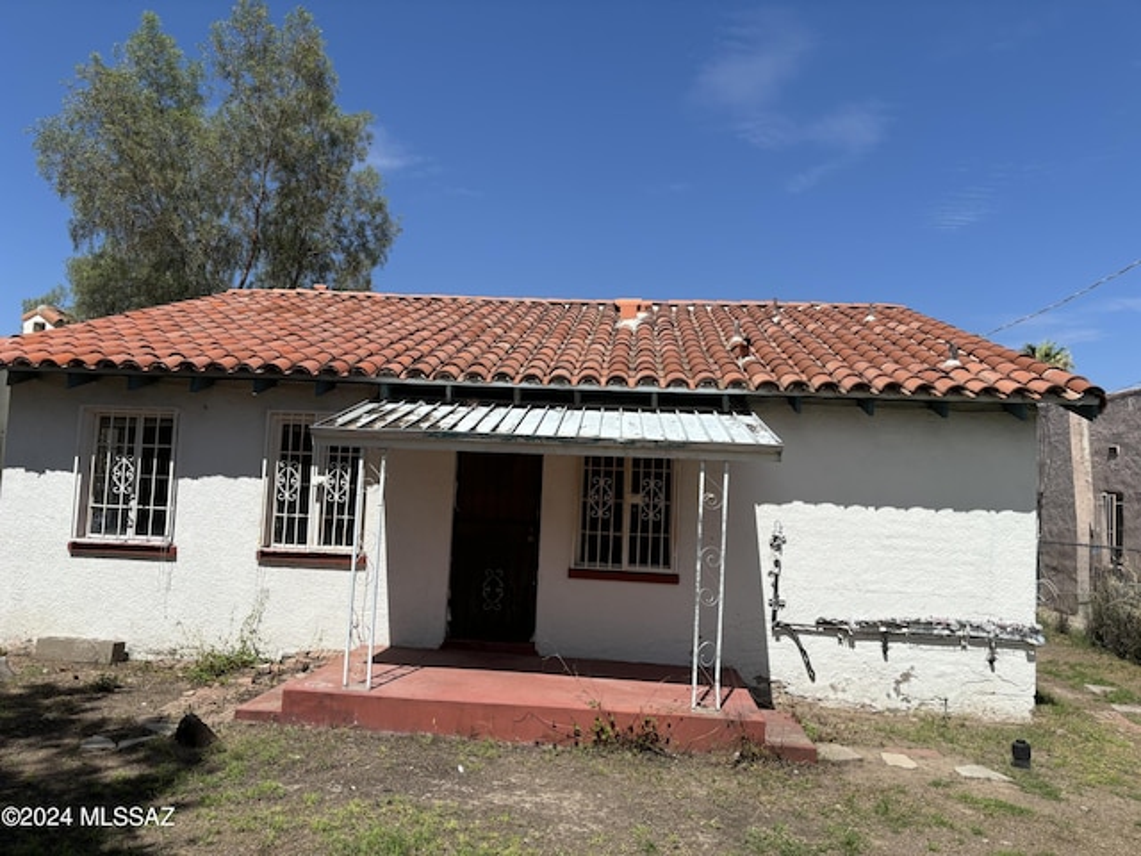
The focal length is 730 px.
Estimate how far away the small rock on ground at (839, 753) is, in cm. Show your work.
Edges: (817, 753), (862, 757)
Physical size ≈ 37.9 cm
Size in pixels = sqrt((862 - 817)^2 + (757 - 753)^2) = 45 px
Depth = focal length * physical size / size in pixels = 730 * 37.9 / 45 = 614.8 cm
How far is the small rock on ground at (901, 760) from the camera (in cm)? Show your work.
Edges: (880, 757), (917, 764)
Physical size ≈ 31.5 cm
Size in pixels = sqrt((917 - 880)^2 + (764 - 757)^2) = 38 px
Depth = focal length * physical size / size in pixels = 730 * 31.5 / 38 = 605.1 cm
